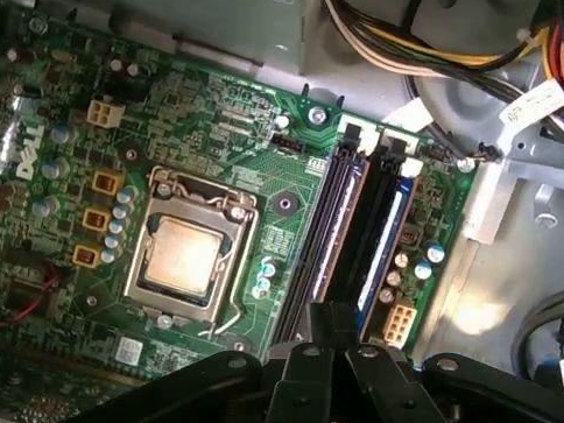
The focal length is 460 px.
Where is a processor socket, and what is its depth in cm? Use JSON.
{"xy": [201, 220], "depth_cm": 21.1}
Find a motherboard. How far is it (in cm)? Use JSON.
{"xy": [167, 206], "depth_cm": 21.1}
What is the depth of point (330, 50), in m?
0.22
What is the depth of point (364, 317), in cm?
20.1
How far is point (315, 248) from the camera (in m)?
0.21
